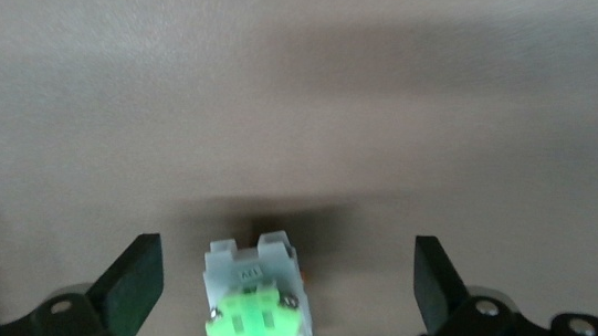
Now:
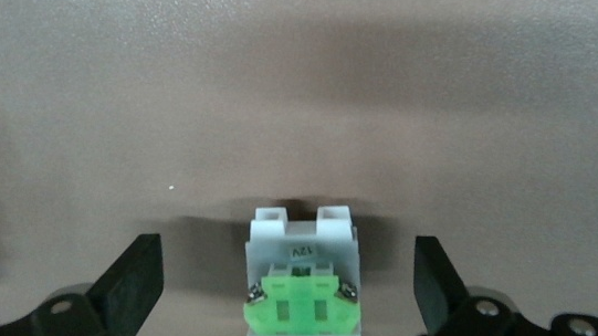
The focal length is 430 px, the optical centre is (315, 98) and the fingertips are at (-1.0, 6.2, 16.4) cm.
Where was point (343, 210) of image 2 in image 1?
[280, 234]
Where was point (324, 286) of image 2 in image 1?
[268, 300]
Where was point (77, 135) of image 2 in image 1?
[58, 200]
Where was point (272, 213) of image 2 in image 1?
[222, 245]
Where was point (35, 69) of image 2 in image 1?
[16, 150]
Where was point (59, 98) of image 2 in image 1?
[39, 172]
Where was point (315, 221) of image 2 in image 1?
[257, 247]
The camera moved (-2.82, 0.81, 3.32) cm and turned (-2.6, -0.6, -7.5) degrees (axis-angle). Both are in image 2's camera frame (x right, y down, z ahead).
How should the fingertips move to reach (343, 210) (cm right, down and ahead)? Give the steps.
Same point in image 1: (280, 234)
Lens distortion: small
Corrected for the turn = (280, 234) rotated by (2.6, 0.6, 7.5) degrees = (269, 207)
Parallax in x = 269 - 343 = -74 px
Pixels from centre = 269 - 315 = -46 px
Depth = (focal length * move right - pixels from centre * move ahead) / parallax = (430 * (-2.82) - (-46) * 3.32) / (-74) = (-1212.6 - (-152.72)) / (-74) = -1059.88 / (-74) = 14.3 cm
Right of the camera = (x - centre x) * depth / focal length = (343 - 315) * 14.3 / 430 = 0.9 cm
Down from the camera = (y - centre y) * depth / focal length = (210 - 98) * 14.3 / 430 = 3.7 cm
From the fingertips = (right, down, depth) - fingertips = (0.9, 3.7, 14.3) - (-1.0, 6.2, 16.4) = (1.9, -2.5, -2.1) cm
If I closed now, would that point be between the fingertips? no
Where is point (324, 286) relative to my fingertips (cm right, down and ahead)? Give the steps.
Same point in image 1: (268, 300)
Lens distortion: small
Corrected for the turn = (268, 300) rotated by (2.6, 0.6, 7.5) degrees = (249, 269)
Parallax in x = 249 - 324 = -75 px
Pixels from centre = 249 - 315 = -66 px
Depth = (focal length * move right - pixels from centre * move ahead) / parallax = (430 * (-2.82) - (-66) * 3.32) / (-75) = (-1212.6 - (-219.12)) / (-75) = -993.48 / (-75) = 13.2 cm
Right of the camera = (x - centre x) * depth / focal length = (324 - 315) * 13.2 / 430 = 0.3 cm
Down from the camera = (y - centre y) * depth / focal length = (286 - 98) * 13.2 / 430 = 5.8 cm
From the fingertips = (right, down, depth) - fingertips = (0.3, 5.8, 13.2) - (-1.0, 6.2, 16.4) = (1.3, -0.4, -3.2) cm
If I closed now, would that point be between the fingertips? maybe
